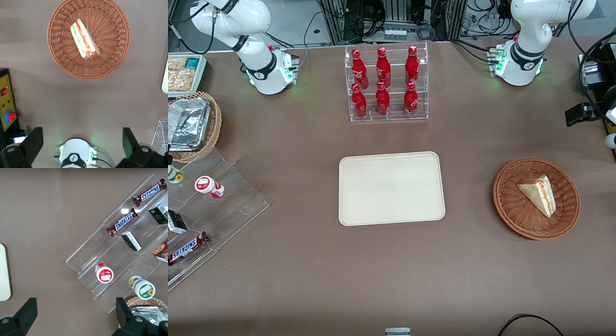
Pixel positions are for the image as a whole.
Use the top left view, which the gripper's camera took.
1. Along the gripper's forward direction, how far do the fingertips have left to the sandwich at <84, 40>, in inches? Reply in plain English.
Only counting the approach direction, the sandwich at <84, 40> is forward of the fingertip plane by 11.8 inches.
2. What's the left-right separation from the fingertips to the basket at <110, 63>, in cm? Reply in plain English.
Laterally, the basket at <110, 63> lies away from the gripper tips by 7.9 centimetres to the right.
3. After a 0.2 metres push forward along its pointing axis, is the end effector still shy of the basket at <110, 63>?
Yes.
